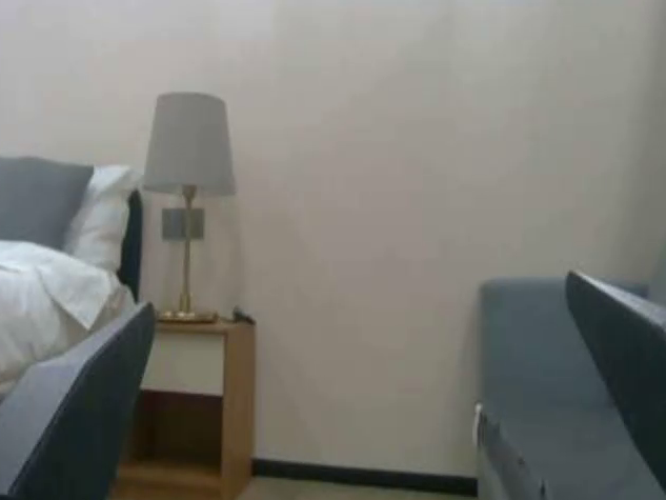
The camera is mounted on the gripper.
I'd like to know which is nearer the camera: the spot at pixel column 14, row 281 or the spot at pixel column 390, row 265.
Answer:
Should be the spot at pixel column 14, row 281.
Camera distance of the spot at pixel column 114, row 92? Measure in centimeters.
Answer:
Its depth is about 210 centimeters.
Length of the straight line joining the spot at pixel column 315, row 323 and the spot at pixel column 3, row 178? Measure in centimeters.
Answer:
Looks like 117 centimeters.
